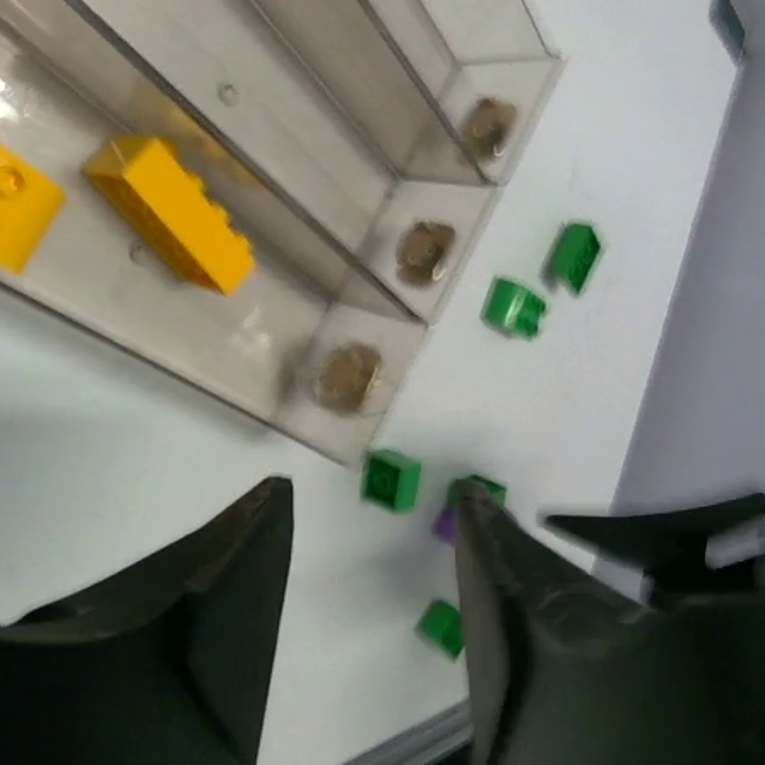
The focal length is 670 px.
Question: Is the green brick @ (575, 252) left or right of the robot hand?
Answer: right

Question: Please find the distance between the small green lego @ (391, 478) and the gripper's fingertips. (Unit: inches) Digits only.
Answer: 10.5

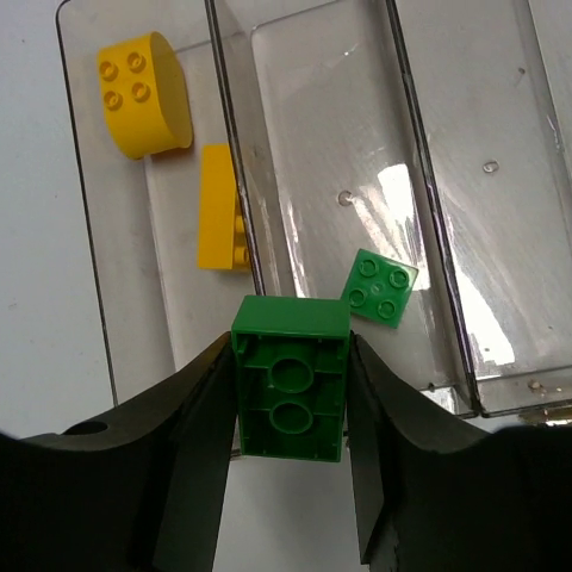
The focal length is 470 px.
Question: Is the small green lego @ (380, 283) left or right of the robot hand?
Answer: right

